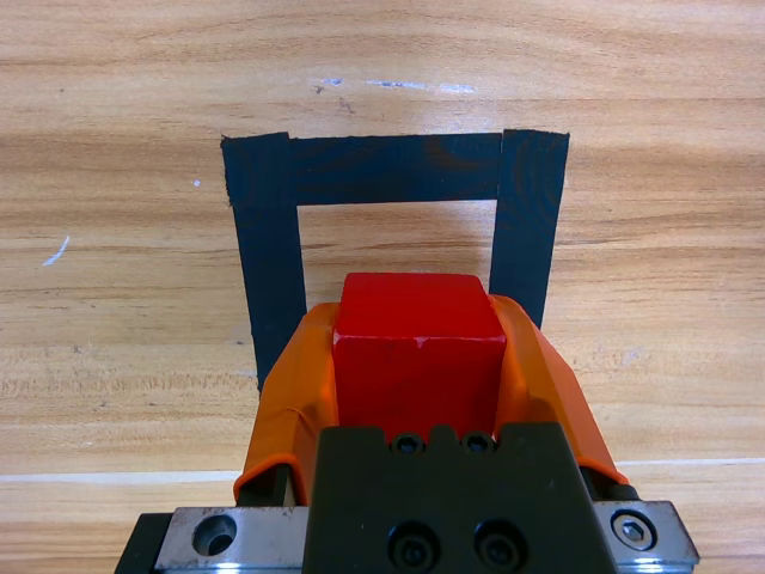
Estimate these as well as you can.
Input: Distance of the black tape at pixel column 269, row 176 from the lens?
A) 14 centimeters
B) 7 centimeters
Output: A
